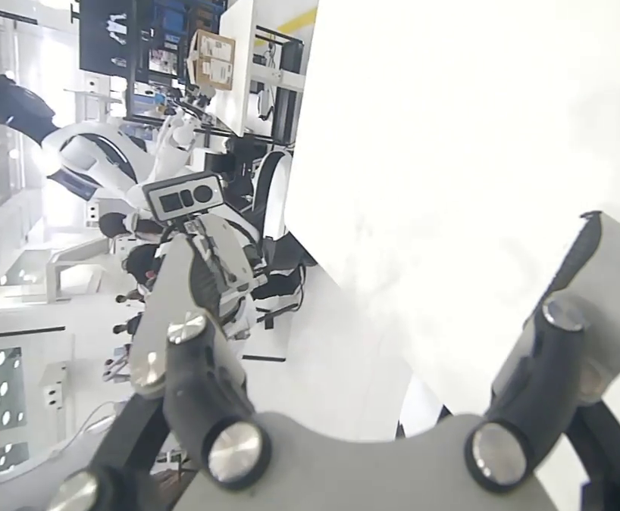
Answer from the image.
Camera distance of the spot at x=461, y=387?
29.3 centimetres

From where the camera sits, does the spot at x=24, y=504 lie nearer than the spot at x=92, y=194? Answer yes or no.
Yes

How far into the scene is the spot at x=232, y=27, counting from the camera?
157.7 centimetres

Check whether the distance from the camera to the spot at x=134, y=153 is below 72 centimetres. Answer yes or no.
No

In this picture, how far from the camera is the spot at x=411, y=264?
35.3 centimetres

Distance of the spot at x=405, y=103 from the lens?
35.3 centimetres

